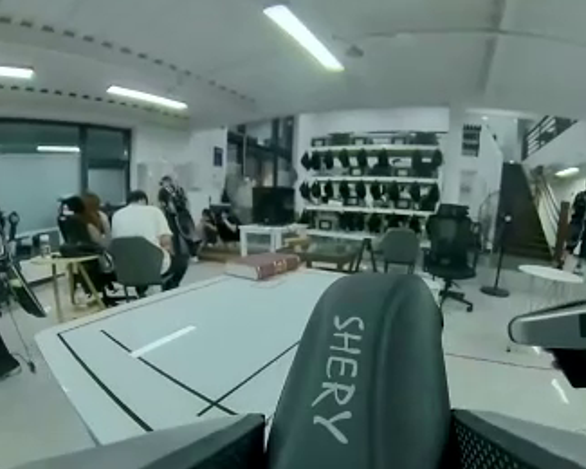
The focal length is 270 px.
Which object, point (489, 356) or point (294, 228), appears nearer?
point (489, 356)

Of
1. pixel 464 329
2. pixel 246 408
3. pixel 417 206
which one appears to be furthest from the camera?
pixel 417 206

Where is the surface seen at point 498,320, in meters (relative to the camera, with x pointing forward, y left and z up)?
(2.036, -1.950, -0.795)

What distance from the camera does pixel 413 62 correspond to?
2756mm

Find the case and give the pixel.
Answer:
(365, 406)

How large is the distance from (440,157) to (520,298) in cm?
201.7

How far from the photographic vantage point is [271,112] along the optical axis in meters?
4.727

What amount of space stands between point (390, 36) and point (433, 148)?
1306mm

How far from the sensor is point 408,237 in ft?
9.139

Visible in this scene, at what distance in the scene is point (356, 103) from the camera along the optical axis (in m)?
3.957

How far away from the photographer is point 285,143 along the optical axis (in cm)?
595.4

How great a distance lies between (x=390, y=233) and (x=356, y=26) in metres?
2.173

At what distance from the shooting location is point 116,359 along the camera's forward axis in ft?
1.286

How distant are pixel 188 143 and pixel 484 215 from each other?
589.1 cm

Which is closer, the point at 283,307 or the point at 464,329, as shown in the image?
the point at 283,307

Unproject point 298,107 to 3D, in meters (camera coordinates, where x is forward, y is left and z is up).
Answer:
(4.466, -0.031, 2.114)

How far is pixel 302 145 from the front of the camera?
580.3 cm

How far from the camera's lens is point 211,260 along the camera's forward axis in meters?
5.080
